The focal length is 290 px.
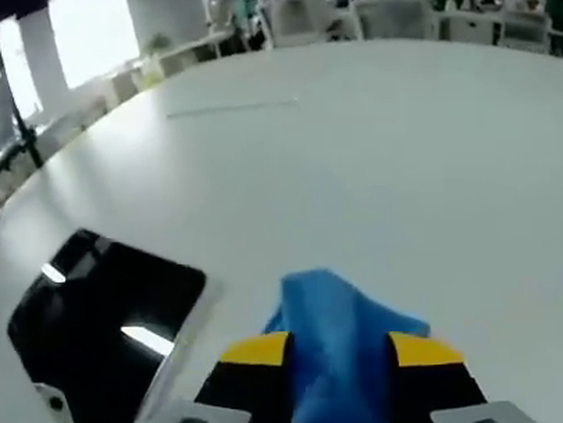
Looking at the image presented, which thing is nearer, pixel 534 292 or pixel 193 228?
pixel 534 292

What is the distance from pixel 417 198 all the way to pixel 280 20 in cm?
212.8

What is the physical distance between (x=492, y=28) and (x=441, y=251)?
2739 mm

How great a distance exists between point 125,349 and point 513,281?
0.246 metres

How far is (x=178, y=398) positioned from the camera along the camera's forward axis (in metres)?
0.132

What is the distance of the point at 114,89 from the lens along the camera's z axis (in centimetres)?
371.7

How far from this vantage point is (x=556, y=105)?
28.9cm

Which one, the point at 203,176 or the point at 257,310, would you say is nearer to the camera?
the point at 257,310

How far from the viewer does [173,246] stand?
23.1 cm

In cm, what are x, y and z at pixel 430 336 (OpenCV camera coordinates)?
(7.5, 6.6, 12.8)

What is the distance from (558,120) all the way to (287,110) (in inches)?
15.81

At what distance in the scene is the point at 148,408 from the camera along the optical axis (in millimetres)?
124

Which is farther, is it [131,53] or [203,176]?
[131,53]

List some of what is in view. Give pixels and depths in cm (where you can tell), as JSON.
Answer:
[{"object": "mirror", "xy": [109, 324]}, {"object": "table", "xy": [451, 170], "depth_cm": 22.5}, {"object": "blue cloth", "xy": [338, 384], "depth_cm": 9.2}]

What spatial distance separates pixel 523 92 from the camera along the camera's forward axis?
1.111 ft

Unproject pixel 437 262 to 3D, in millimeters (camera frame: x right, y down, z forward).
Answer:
(96, 32, 162)

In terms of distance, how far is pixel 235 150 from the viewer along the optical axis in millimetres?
339

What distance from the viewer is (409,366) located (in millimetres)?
80
